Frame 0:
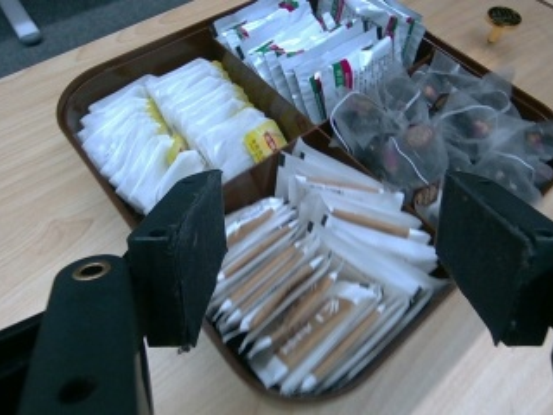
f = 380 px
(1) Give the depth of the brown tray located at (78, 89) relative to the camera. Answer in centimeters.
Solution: The distance from the camera to the brown tray located at (78, 89) is 25.6 cm.
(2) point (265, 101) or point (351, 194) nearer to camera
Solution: Looking at point (265, 101) and point (351, 194), the camera sits closer to point (351, 194).
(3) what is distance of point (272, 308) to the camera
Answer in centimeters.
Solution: The estimated depth of point (272, 308) from the camera is 18.3 cm.
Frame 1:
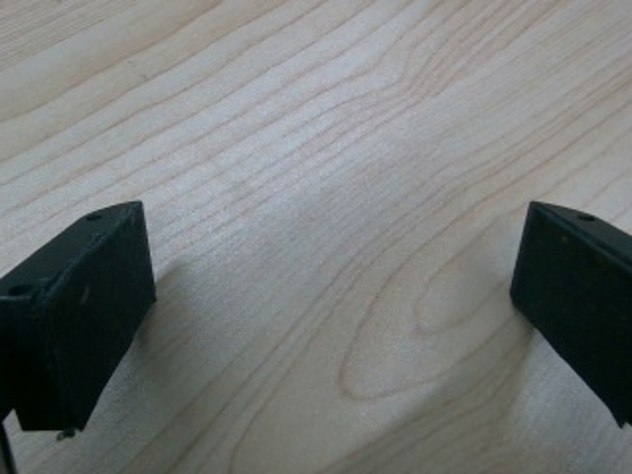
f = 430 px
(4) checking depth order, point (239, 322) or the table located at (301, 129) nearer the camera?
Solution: Between the table located at (301, 129) and point (239, 322), the nearer to the camera turns out to be point (239, 322).
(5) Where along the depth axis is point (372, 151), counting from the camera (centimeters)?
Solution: The photo places point (372, 151) at a depth of 11.6 cm.
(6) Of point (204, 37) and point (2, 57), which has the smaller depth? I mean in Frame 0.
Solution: In the comparison between point (204, 37) and point (2, 57), the closer to the camera is point (204, 37).
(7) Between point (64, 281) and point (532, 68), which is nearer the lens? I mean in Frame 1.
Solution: Out of point (532, 68) and point (64, 281), closest to the camera is point (64, 281).
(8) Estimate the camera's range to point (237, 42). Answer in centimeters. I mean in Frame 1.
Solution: The distance between the camera and point (237, 42) comes out to 13.0 cm.
